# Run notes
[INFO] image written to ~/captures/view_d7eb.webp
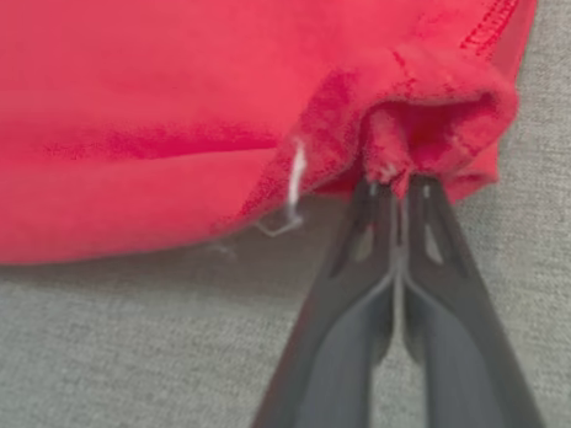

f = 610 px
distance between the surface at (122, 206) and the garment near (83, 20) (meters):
0.088
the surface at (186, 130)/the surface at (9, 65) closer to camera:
surface at (186, 130)
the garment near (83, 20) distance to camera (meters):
0.222
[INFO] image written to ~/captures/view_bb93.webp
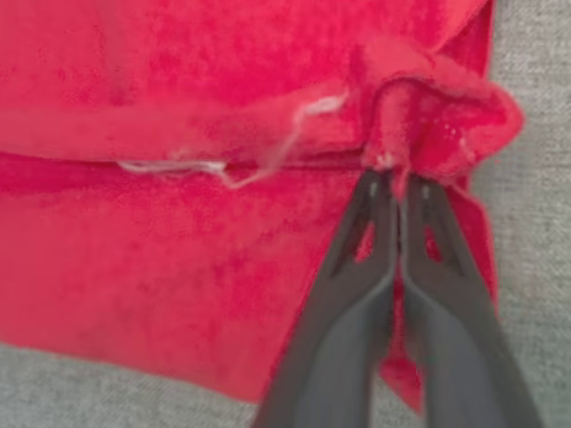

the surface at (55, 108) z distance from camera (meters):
0.159
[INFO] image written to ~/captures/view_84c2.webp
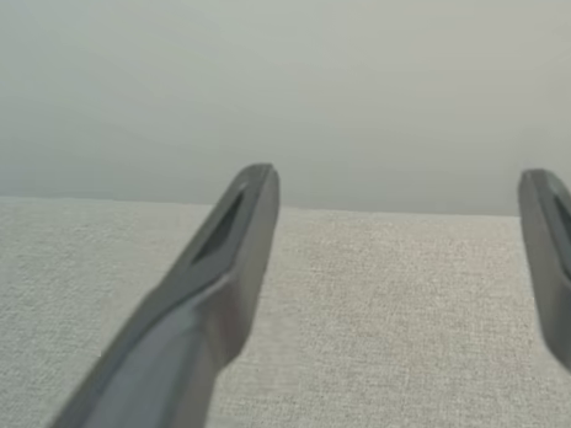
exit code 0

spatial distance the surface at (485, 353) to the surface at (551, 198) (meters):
0.266
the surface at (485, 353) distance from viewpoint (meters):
0.337
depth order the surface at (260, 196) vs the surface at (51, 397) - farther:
surface at (51, 397)
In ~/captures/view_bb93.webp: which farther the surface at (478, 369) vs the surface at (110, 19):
surface at (110, 19)
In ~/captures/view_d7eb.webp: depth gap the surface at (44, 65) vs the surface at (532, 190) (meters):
0.069
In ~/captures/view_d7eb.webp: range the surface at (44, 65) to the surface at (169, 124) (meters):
0.065
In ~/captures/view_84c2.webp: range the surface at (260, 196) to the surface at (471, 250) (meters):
0.349
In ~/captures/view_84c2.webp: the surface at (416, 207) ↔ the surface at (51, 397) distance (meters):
0.438
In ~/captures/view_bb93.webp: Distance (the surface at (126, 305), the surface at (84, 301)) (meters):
0.012
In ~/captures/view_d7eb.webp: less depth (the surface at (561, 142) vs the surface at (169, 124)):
surface at (561, 142)
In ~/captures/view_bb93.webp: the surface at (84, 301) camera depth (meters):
0.152
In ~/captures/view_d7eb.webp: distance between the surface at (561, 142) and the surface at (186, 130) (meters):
0.105
